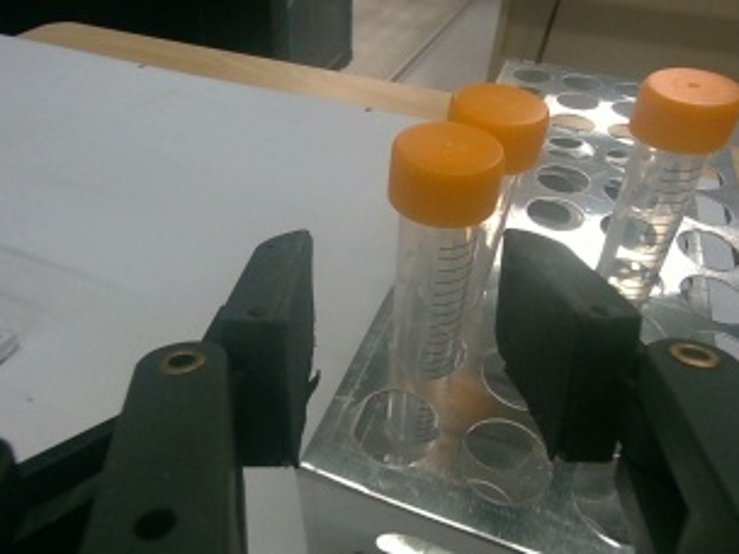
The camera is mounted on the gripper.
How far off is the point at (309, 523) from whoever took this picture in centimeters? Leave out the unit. 12.4
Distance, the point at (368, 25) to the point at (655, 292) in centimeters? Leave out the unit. 283.2
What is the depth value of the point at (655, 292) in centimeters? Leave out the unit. 14.7
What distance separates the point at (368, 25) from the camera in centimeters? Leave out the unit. 267.3
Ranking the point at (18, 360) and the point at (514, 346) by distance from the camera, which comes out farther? point at (18, 360)
